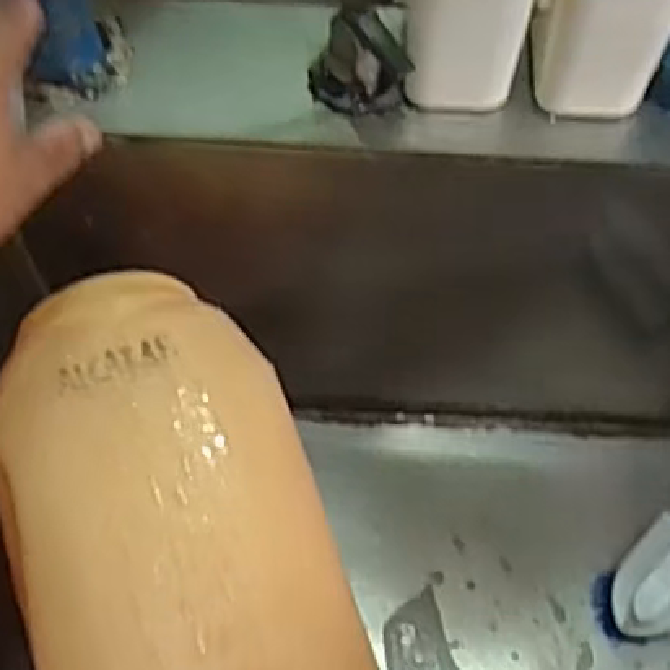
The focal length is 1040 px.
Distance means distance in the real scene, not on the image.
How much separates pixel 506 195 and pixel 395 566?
0.317m

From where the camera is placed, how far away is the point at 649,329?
88.5 centimetres

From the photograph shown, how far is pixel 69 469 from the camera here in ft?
1.736

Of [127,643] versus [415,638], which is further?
[415,638]

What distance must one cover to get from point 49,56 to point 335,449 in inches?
16.61

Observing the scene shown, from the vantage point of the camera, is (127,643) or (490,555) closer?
(127,643)

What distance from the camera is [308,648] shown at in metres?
0.509

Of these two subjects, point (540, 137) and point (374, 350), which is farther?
point (374, 350)

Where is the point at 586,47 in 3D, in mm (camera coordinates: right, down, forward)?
(125, -143, 508)

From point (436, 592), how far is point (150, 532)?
0.364 m

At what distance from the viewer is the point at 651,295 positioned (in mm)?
876

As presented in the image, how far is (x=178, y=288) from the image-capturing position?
602mm

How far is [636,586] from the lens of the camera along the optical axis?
0.770 m

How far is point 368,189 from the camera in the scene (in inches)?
34.07

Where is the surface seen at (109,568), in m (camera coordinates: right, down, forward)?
(-0.108, 0.111, 0.508)

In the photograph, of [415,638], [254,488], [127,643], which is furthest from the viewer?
[415,638]

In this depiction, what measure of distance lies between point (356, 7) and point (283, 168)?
0.172 meters

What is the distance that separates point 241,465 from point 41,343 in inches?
4.98

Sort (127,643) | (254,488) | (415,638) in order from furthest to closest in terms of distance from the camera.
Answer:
1. (415,638)
2. (254,488)
3. (127,643)

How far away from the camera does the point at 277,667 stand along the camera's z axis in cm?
49.7

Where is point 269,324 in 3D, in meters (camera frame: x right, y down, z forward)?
(-0.055, -0.009, 0.865)

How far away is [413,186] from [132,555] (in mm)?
456

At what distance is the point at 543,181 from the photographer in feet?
2.852
